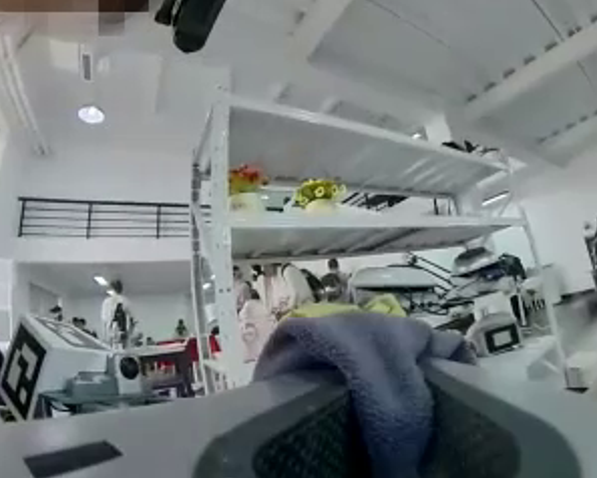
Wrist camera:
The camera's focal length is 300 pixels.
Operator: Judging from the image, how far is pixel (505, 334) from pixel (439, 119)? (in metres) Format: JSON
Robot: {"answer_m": 1.967}
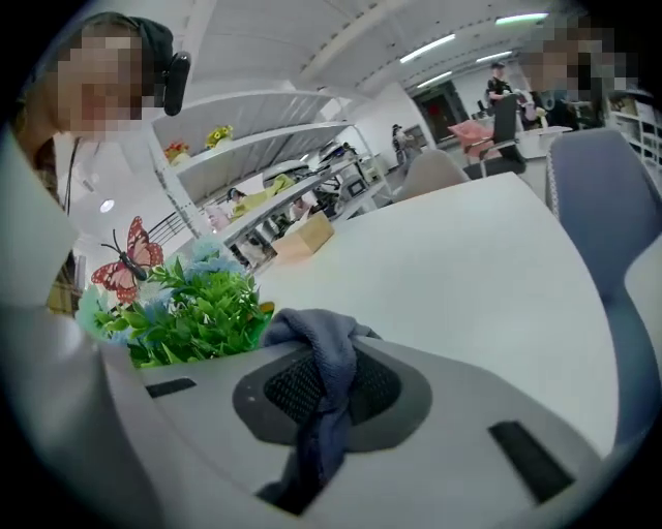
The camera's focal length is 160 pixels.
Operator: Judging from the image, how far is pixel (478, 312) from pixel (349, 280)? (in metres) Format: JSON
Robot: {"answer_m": 0.176}
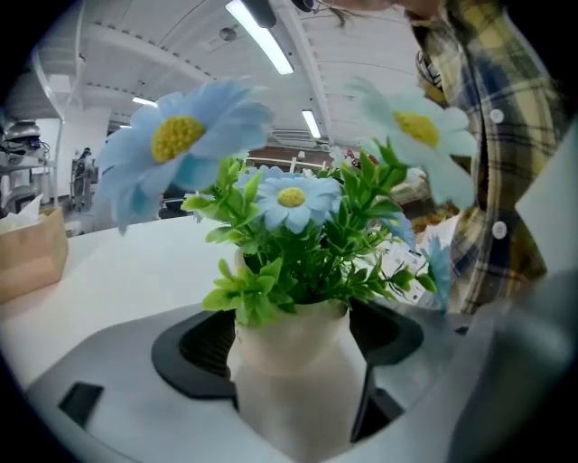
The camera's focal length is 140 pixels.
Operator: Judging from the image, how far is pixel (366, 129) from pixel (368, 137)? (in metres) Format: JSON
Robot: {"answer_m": 0.406}
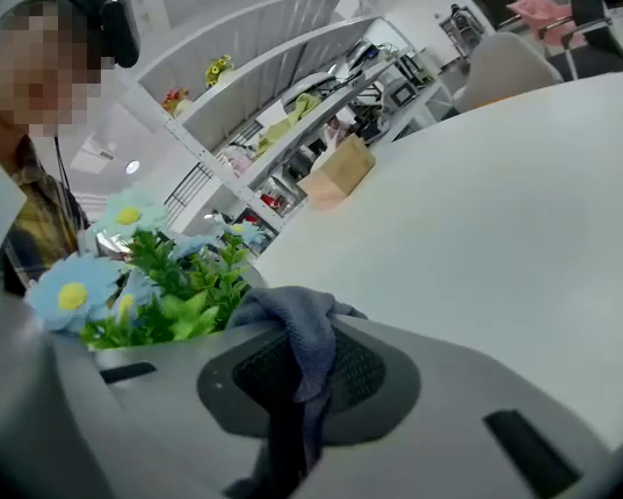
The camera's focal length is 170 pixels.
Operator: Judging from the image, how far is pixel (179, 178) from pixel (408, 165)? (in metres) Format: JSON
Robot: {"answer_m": 7.791}
